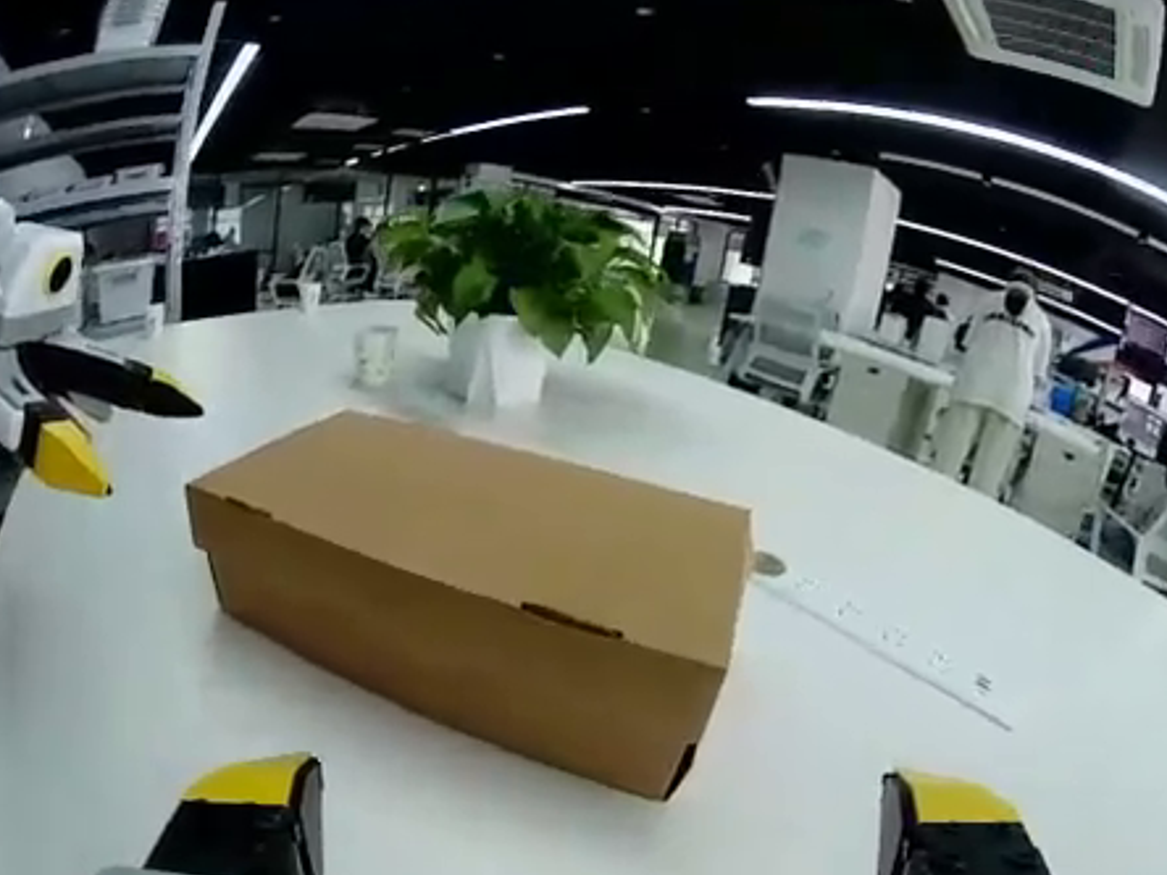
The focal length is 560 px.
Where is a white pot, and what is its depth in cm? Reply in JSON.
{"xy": [498, 363], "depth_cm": 70.5}
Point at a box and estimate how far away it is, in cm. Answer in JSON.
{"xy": [545, 605], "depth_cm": 21.2}
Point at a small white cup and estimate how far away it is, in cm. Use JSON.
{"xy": [374, 342], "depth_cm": 73.7}
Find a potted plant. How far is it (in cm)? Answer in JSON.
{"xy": [521, 271], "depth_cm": 63.3}
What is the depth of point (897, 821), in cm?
8.1
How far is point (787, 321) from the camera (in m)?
3.102
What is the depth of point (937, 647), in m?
0.375
